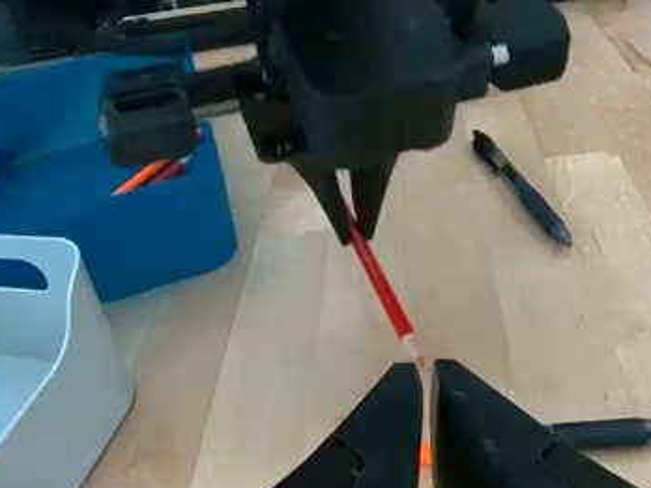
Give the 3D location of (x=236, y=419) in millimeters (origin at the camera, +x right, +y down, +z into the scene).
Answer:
(-40, 80, 275)

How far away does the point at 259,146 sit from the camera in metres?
0.24

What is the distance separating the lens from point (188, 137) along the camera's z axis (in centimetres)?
23.0

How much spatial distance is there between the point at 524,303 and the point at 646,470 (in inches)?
3.99

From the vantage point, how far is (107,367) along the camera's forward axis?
10.77 inches

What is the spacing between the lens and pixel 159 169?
1.524 ft

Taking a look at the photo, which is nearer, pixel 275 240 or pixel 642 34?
pixel 275 240

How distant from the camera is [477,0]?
0.20 meters

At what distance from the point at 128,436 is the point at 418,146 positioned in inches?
7.47

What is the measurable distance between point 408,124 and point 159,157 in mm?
98

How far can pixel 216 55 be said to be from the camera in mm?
674

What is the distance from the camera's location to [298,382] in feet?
0.94

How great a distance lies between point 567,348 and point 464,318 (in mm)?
52

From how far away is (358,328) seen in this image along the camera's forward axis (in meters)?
0.31

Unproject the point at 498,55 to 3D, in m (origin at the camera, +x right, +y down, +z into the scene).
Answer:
(0.067, -0.072, 0.232)

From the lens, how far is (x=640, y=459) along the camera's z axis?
0.724 feet

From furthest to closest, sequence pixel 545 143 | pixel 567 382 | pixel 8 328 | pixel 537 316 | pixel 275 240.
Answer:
pixel 545 143 > pixel 275 240 > pixel 8 328 > pixel 537 316 > pixel 567 382

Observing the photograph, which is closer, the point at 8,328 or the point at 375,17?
the point at 375,17

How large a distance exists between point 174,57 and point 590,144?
33.9 cm

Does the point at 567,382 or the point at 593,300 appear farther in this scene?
the point at 593,300

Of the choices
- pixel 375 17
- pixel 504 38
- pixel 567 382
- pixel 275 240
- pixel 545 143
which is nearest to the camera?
pixel 375 17

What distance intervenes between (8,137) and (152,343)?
0.990 feet

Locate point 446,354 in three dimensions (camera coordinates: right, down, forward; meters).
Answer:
(0.058, 0.053, 0.283)
